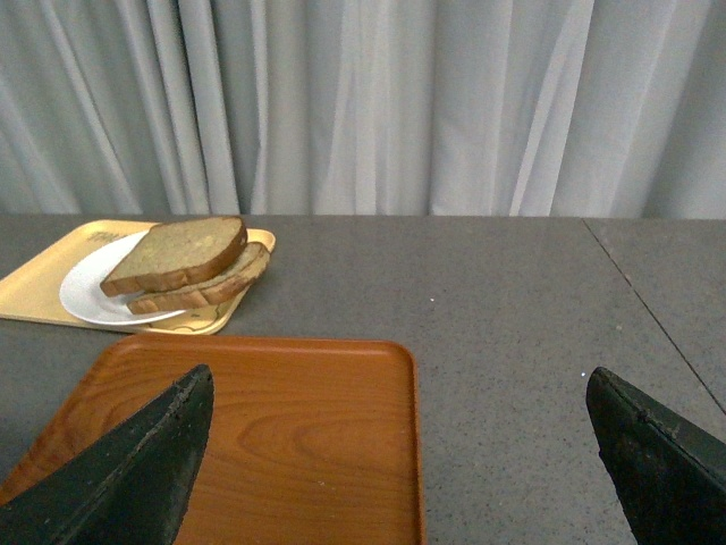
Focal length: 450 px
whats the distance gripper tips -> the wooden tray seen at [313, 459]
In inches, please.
Around 10.9 in, I'd say.

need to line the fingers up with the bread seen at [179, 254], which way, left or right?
Pretty sure it's left.

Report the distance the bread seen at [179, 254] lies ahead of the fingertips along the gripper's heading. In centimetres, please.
34.1 cm.

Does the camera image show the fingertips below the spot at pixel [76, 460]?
No.

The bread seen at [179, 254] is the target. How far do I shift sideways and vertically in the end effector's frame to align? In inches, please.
Go 7.9 in to the left and 5.7 in down.

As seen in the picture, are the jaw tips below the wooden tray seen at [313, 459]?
No.

